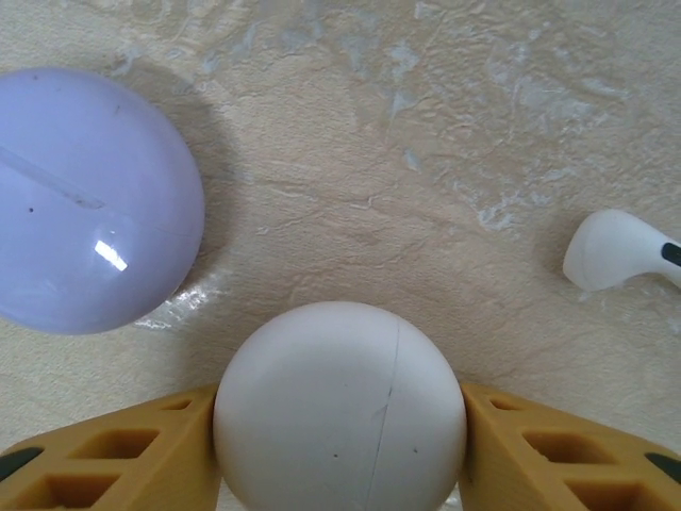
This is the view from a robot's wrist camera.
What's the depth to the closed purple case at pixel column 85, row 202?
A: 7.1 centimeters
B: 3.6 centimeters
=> A
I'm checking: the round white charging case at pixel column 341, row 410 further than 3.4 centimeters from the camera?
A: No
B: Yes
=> B
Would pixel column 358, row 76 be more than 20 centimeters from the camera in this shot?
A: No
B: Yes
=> A
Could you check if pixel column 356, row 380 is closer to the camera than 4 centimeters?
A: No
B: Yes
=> A
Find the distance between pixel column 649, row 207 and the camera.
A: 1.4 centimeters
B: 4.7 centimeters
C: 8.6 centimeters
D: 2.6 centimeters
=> C
